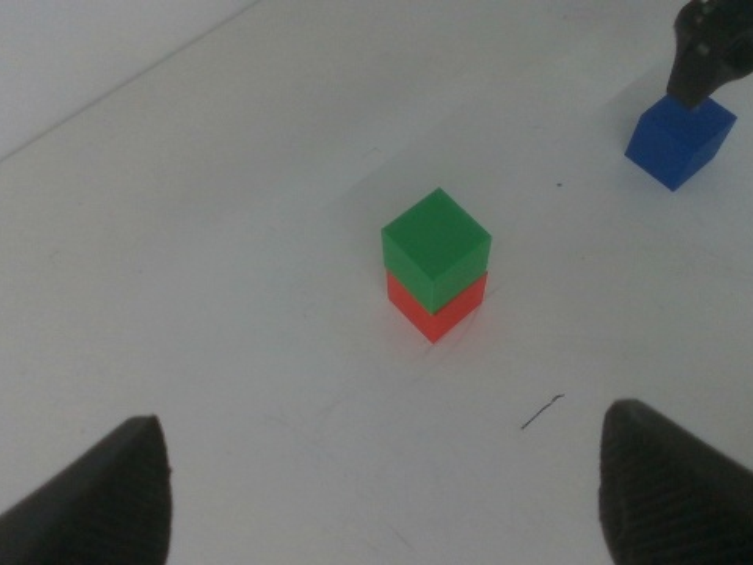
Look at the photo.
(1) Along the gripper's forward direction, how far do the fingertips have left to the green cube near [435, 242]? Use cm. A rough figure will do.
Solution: Something like 31 cm.
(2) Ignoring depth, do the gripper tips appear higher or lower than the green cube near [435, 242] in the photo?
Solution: In the photo, the gripper tips appear lower than the green cube near [435, 242].
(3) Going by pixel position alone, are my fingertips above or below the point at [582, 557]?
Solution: In the camera image, the fingertips are above the point at [582, 557].
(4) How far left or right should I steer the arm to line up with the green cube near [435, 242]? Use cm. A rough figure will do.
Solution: Roughly 4 cm to the right for the green cube near [435, 242].
